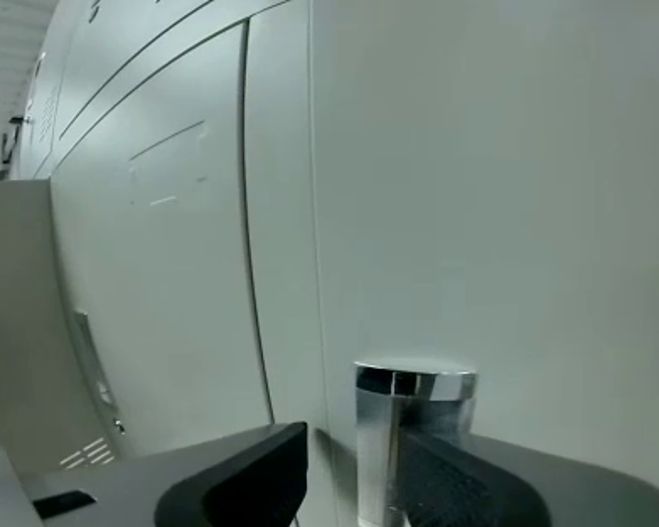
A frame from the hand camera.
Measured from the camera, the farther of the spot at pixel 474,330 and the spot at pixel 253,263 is the spot at pixel 253,263.
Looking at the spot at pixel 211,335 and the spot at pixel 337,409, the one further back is the spot at pixel 211,335.
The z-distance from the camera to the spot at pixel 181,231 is 11.3 cm.
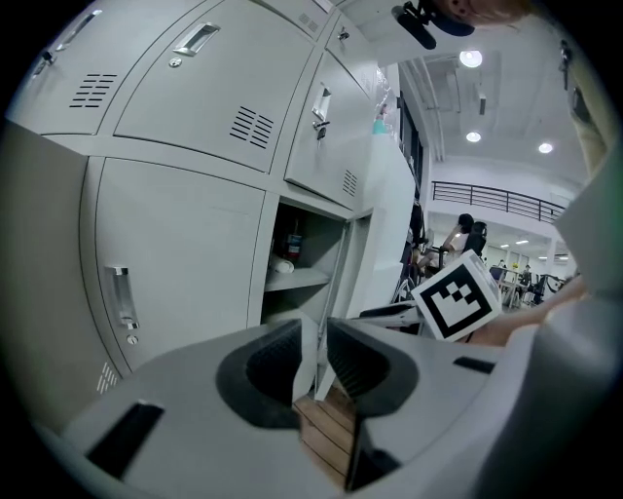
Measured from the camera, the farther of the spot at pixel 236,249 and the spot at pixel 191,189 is the spot at pixel 236,249.
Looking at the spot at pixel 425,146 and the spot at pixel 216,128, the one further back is the spot at pixel 425,146.
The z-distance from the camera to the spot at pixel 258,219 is 25.4 cm.
